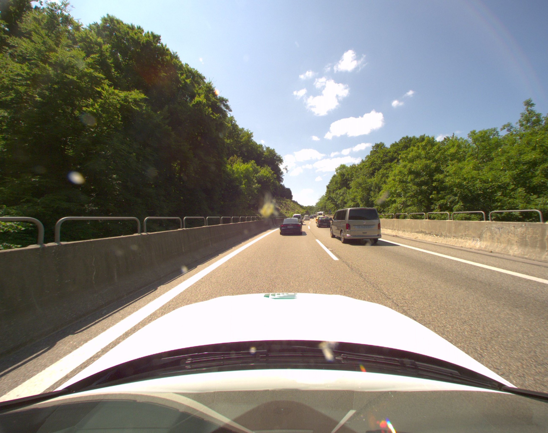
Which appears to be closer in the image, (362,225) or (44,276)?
(44,276)

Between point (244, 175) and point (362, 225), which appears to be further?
point (244, 175)

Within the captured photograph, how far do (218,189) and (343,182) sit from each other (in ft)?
153

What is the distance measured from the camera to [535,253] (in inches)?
253

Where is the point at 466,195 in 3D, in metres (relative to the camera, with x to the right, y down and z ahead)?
(13.72, -1.45, 14.87)

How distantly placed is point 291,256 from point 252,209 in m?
72.5

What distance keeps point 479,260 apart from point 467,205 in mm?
11074

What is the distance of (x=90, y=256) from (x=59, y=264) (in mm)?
456

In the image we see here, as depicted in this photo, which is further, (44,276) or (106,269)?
(106,269)

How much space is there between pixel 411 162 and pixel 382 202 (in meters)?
9.10

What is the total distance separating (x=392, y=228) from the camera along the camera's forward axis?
52.0ft

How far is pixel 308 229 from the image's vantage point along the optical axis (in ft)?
76.1

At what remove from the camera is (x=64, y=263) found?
3.13m

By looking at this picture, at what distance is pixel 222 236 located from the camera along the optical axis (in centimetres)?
1036

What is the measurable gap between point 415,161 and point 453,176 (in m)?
6.48

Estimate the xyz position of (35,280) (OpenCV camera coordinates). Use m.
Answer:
(-3.22, 0.85, 2.73)

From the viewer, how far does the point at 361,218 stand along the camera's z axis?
9804 millimetres

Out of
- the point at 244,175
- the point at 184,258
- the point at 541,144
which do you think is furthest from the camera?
the point at 244,175

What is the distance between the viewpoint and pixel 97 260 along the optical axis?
364 cm

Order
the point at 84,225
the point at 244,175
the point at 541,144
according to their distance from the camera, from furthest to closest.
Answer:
the point at 244,175 → the point at 84,225 → the point at 541,144

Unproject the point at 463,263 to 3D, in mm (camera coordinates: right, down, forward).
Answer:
(5545, 1409, 6114)

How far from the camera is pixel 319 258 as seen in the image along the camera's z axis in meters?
7.25

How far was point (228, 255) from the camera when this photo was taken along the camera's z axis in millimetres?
7967
